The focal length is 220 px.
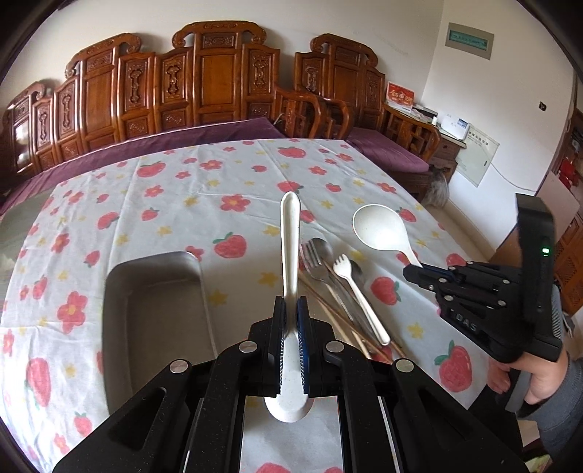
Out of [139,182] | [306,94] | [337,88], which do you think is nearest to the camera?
[139,182]

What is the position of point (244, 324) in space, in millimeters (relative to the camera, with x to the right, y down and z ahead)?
(-55, 89, 246)

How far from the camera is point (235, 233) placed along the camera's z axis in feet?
1.125

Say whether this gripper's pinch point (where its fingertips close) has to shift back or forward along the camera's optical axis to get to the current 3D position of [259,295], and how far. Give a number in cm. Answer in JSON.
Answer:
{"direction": "forward", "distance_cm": 14.5}

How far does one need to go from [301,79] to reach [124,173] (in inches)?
44.71

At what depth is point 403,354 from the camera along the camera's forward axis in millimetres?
237

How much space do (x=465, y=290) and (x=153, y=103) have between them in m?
1.369

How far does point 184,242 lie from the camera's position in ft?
1.039

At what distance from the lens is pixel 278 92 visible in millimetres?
1004

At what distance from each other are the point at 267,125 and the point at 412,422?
1212mm

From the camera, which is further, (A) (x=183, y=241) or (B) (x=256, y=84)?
(B) (x=256, y=84)

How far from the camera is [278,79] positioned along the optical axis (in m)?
1.023

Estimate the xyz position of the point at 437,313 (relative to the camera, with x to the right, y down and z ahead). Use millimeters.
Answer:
(228, 103, 287)

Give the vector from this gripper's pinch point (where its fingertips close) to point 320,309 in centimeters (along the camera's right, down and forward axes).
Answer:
(3.7, 4.3, 14.5)

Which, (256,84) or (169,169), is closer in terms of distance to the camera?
(169,169)

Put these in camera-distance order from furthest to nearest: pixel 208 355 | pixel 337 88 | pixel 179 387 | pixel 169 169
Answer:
pixel 337 88, pixel 169 169, pixel 208 355, pixel 179 387

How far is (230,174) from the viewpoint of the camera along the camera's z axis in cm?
46.3

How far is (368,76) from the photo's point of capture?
3.754 feet

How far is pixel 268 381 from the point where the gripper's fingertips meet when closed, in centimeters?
6.7

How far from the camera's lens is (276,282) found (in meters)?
0.292

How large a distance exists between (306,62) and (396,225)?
1.344 meters

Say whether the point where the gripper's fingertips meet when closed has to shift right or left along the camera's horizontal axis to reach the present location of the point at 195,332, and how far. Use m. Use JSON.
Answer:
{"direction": "left", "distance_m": 0.109}

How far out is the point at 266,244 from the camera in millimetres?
337

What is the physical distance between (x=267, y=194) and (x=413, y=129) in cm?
127.0

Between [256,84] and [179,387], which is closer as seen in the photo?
[179,387]

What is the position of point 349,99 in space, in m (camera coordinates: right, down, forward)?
(0.387, -0.981, 1.216)

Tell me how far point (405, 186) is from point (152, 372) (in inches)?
50.25
